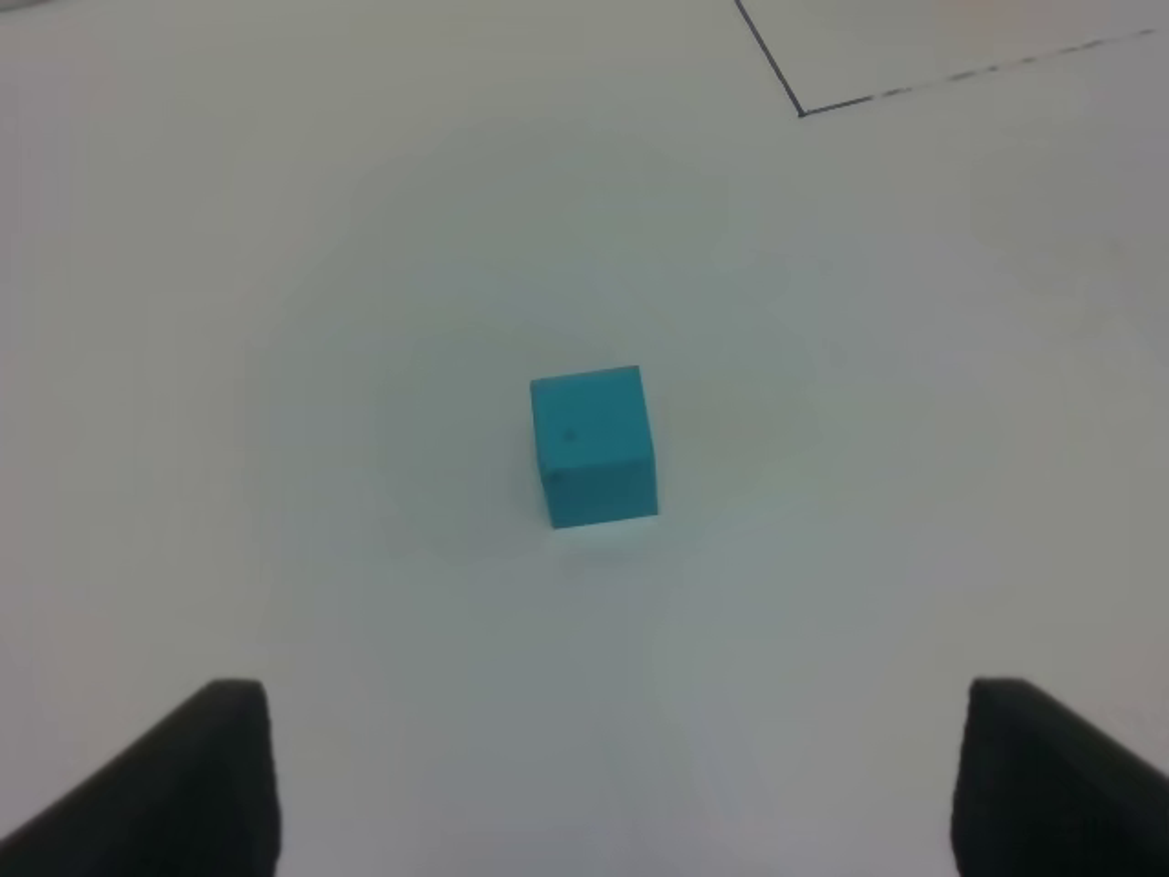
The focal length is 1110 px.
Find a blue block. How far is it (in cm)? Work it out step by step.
Location: (594, 443)
Endpoints: (584, 373), (604, 521)
Span in pixels = sqrt((604 - 584)^2 + (521 - 373)^2) = 149 px
True span: about 5.2 cm
Depth = focal length * true span / span in pixels = 1110 * 5.2 / 149 = 38.7 cm
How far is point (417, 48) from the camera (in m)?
0.554
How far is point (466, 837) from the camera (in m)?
0.334
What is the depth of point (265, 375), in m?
0.442
